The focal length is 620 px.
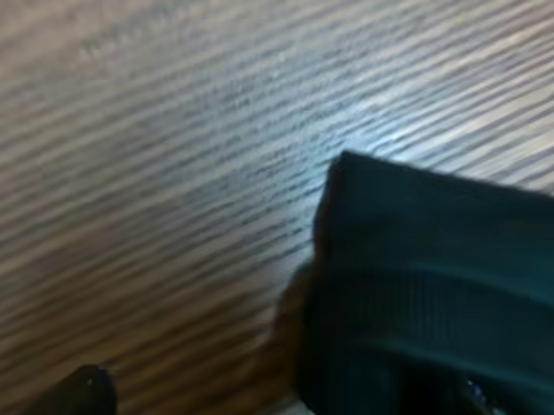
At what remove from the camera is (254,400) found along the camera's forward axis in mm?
124

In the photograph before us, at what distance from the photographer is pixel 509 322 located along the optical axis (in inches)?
4.51

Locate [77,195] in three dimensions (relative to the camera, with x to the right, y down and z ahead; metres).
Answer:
(-0.040, -0.003, 0.126)

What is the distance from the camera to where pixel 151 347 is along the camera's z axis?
124mm

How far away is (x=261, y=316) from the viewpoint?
4.93 inches

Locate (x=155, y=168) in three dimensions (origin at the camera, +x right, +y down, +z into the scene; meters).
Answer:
(-0.025, -0.008, 0.127)

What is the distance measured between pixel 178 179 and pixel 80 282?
2.8 centimetres

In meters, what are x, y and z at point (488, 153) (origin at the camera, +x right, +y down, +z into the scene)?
(0.045, -0.012, 0.130)

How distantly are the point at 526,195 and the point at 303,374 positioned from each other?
5.9cm

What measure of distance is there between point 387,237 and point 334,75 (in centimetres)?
3.6

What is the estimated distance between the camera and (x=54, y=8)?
0.427ft

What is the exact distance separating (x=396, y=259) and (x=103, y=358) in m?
0.06

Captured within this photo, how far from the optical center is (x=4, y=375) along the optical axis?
12.2 cm

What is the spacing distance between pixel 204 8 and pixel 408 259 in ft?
0.22

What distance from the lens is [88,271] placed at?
12.5cm

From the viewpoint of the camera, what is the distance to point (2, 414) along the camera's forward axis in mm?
122

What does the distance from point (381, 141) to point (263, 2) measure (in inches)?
1.55

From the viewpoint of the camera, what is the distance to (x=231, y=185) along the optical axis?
0.419 feet
